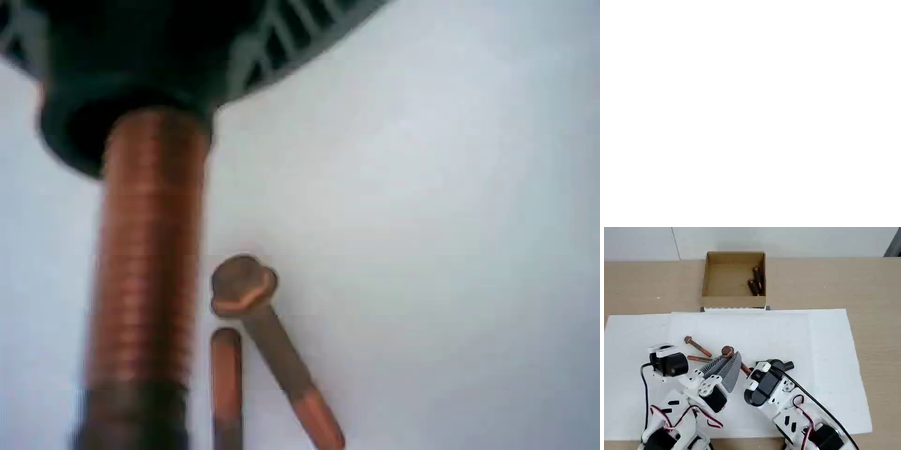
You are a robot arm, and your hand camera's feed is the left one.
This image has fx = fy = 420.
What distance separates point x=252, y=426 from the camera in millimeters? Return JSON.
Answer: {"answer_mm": 211}
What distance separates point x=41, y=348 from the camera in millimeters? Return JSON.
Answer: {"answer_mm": 214}
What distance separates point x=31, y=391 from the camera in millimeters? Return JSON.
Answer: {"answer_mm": 203}
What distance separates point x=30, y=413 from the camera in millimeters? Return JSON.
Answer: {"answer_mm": 198}
